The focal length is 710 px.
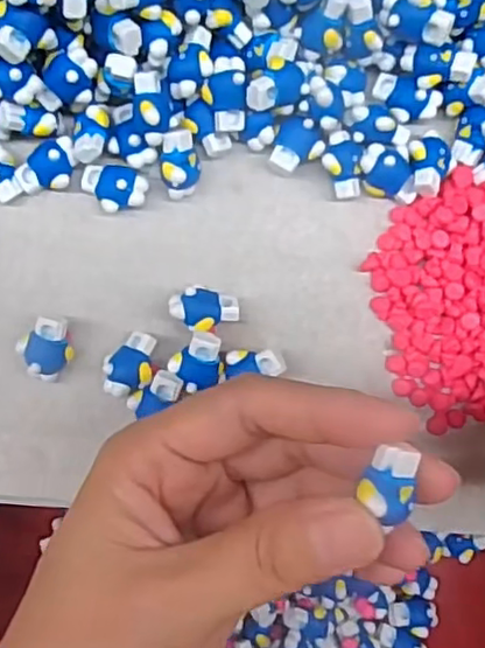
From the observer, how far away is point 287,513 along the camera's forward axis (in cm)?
15.9

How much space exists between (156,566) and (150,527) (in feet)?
0.036

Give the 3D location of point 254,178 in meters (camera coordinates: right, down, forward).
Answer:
(0.004, -0.049, 0.238)

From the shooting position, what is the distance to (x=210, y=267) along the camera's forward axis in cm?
23.5

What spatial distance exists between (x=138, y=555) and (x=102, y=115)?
0.135 metres

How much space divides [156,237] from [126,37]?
0.063 m

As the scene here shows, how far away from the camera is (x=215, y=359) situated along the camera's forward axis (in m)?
0.222

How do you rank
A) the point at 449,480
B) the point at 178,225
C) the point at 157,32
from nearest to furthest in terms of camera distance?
the point at 449,480 < the point at 157,32 < the point at 178,225

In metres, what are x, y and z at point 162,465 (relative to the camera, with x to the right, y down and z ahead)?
(-0.020, 0.035, 0.174)

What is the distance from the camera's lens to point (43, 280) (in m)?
0.231

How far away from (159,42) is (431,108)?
91mm

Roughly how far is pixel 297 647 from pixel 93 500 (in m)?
0.164

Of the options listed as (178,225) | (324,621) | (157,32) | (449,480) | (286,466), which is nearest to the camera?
(449,480)

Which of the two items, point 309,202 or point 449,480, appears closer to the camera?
point 449,480

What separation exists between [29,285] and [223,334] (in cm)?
6.6

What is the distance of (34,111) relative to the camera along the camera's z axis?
0.725 ft

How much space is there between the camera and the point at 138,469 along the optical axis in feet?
0.566

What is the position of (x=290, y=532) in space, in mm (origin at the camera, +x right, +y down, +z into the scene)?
(10, 46, 157)

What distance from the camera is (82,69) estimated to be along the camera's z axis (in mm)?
213

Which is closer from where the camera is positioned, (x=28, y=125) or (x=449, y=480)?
(x=449, y=480)

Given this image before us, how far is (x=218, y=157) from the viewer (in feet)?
0.777

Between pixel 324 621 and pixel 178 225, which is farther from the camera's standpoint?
pixel 324 621

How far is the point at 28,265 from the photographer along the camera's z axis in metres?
0.231
